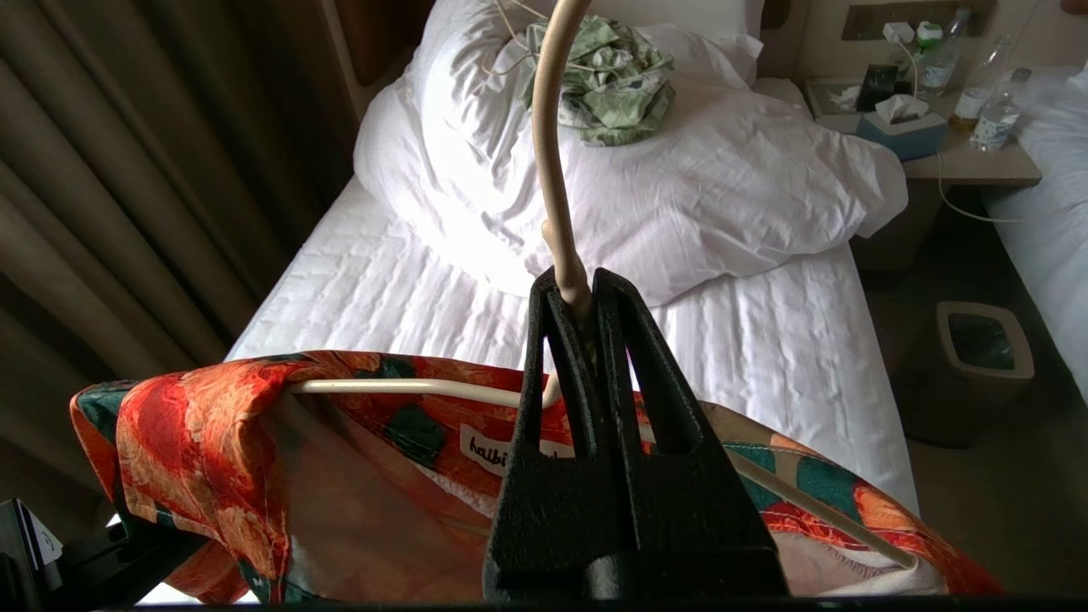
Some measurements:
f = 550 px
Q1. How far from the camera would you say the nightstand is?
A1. Approximately 129.5 cm.

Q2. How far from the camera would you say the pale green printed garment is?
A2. Approximately 88.0 cm.

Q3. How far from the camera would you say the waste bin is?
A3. Approximately 117.3 cm.

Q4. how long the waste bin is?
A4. 36.6 cm, roughly.

